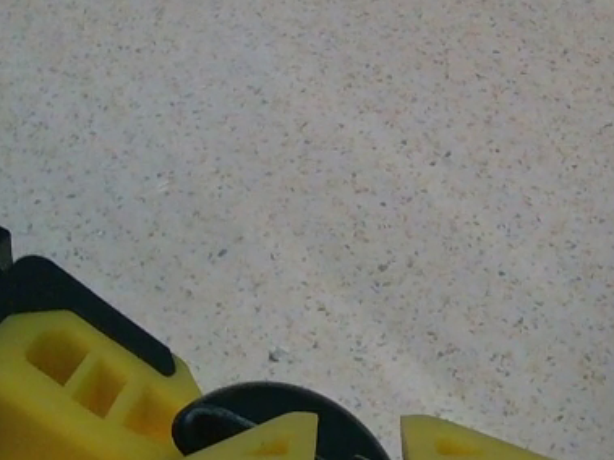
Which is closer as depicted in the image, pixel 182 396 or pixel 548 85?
pixel 182 396

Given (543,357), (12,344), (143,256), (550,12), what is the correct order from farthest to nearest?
(550,12) > (143,256) > (543,357) > (12,344)

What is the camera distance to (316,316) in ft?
1.062

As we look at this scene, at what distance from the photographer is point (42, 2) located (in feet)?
1.458

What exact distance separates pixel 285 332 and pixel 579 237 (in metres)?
0.167

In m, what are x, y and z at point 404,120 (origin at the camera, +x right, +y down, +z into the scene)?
(0.059, -0.067, 0.382)

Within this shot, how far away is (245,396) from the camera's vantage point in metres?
0.119

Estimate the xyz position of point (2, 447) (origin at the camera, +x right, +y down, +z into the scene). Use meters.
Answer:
(-0.060, 0.043, 0.131)

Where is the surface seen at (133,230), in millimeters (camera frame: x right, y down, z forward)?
(-94, 0, 353)

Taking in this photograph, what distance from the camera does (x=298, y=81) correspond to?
40.0 centimetres

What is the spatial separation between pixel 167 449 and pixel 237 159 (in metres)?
0.260

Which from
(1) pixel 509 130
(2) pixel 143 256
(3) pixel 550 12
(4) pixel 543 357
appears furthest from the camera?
(3) pixel 550 12

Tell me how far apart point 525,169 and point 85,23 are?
0.999ft

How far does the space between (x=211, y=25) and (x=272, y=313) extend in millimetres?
212

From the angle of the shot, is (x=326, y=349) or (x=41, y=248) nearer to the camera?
(x=326, y=349)

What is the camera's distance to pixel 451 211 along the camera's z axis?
1.148 ft

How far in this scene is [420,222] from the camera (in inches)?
13.67

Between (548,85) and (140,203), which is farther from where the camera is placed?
(548,85)

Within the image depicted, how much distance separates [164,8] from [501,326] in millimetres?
305

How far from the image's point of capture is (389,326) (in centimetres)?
31.9

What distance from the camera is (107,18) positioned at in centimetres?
43.4

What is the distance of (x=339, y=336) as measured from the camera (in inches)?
12.53

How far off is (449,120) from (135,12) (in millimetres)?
227
